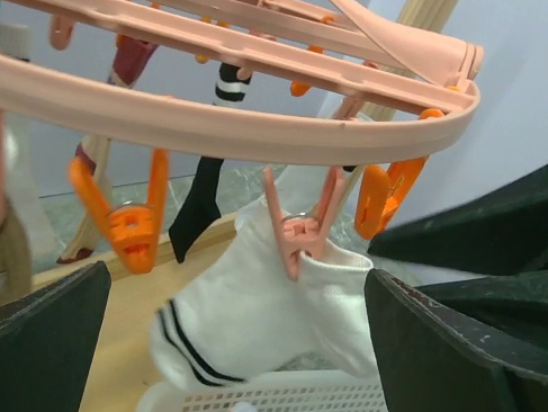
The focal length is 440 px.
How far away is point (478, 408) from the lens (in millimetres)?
74

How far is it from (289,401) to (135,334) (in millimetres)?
212

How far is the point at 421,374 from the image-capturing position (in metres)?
0.099

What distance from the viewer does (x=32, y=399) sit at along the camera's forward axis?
9.5 centimetres

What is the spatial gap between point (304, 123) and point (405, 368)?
0.081m

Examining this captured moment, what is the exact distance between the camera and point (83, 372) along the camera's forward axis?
0.124 meters

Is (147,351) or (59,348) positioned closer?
(59,348)

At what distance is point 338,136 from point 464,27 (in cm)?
71.6

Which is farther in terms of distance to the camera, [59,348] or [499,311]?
[499,311]

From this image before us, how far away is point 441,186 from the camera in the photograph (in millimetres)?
832

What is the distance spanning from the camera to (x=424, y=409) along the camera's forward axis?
0.319 ft

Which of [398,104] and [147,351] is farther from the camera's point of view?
[147,351]

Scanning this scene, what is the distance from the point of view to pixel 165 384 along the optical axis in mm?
398

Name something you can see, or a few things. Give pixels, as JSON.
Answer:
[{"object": "pink clip", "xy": [292, 234]}, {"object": "orange clip", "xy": [126, 227]}]

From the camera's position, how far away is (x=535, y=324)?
153 millimetres

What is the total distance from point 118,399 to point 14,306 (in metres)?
0.432

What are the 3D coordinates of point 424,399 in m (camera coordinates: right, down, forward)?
(0.034, 0.043, 0.097)

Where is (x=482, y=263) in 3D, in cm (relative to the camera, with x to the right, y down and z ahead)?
(8.4, 2.4, 18.1)
